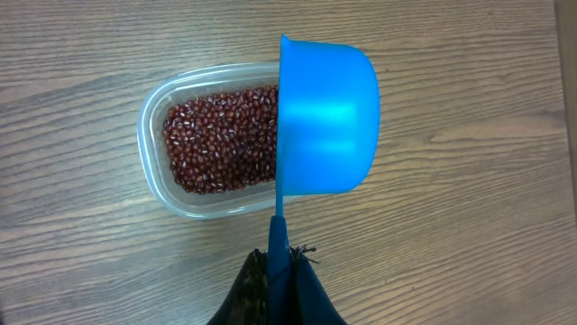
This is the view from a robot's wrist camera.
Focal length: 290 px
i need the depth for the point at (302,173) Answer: The camera sees the point at (302,173) at a depth of 134mm.
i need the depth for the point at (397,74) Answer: The camera sees the point at (397,74) at a depth of 360mm.
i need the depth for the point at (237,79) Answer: The camera sees the point at (237,79) at a depth of 247mm.
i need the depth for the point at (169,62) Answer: The camera sees the point at (169,62) at a depth of 287mm.
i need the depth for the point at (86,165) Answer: The camera sees the point at (86,165) at a depth of 269mm.
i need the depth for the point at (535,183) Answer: The camera sees the point at (535,183) at a depth of 433mm.
